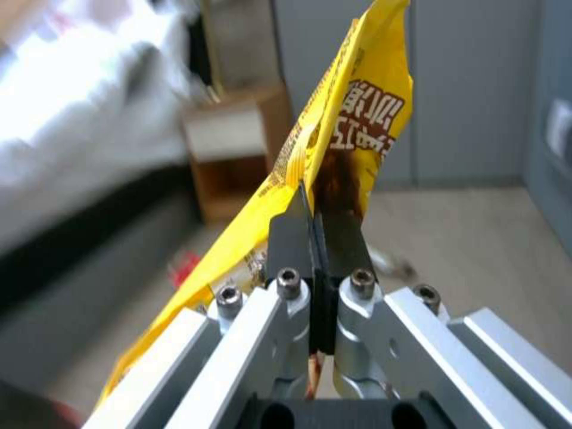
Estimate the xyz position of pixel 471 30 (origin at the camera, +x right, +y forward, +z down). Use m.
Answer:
(0.656, 1.021, -0.493)

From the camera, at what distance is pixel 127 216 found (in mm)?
1028

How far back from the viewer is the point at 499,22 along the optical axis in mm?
987

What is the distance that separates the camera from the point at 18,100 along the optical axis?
0.793 meters

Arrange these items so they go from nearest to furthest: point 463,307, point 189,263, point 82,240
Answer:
point 463,307 → point 82,240 → point 189,263

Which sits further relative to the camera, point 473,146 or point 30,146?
point 473,146

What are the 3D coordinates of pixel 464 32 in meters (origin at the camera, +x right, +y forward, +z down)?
(0.637, 1.031, -0.492)

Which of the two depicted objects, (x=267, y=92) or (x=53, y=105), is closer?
(x=53, y=105)

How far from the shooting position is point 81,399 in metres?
0.743

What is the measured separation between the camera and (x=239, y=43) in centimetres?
130.4

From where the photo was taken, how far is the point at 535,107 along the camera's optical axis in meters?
0.979

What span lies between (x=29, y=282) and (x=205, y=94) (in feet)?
2.535

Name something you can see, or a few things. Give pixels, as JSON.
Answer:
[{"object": "wrapper", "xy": [352, 118]}]

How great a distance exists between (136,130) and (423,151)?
44.49 inches

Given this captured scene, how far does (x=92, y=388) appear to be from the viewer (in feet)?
2.508

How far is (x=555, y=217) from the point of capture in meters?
0.849

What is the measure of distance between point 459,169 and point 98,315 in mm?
1398

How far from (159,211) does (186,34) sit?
24.74 inches
